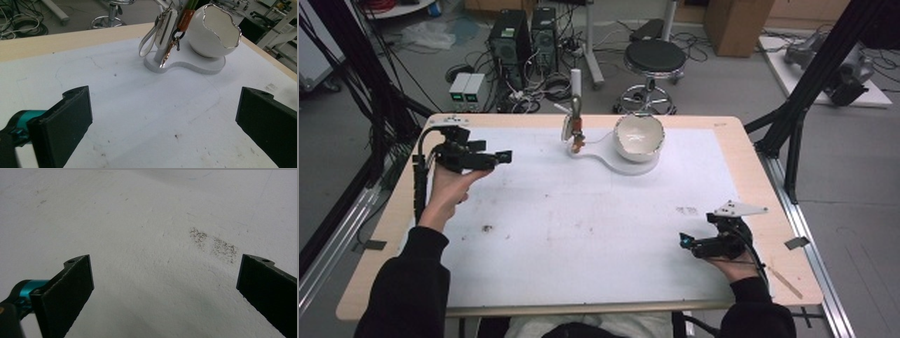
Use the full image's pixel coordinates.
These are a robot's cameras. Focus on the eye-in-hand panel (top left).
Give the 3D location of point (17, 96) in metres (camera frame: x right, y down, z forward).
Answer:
(-0.189, 0.019, 0.217)

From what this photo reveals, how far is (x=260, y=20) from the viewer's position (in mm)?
2710

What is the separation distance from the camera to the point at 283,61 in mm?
2130

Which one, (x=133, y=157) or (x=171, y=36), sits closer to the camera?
(x=133, y=157)

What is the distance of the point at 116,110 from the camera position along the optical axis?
24.6cm

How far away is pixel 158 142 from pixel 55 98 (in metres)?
0.17

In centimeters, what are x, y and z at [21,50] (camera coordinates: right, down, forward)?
(-24.2, -6.3, 28.7)

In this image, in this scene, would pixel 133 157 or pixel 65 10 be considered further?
pixel 65 10

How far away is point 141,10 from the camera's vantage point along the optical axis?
6.209 feet

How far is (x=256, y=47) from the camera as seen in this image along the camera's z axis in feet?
2.00

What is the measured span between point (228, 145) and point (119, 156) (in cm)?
18.8

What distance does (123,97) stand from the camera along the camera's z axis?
26.5cm

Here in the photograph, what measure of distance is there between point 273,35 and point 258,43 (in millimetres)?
151

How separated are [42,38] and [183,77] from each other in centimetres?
31.9

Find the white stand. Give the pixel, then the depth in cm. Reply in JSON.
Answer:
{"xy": [182, 64], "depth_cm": 36.0}

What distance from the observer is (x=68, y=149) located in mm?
68

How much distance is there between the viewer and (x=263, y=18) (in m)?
2.75

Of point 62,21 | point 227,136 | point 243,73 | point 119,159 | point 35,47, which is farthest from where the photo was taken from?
point 62,21
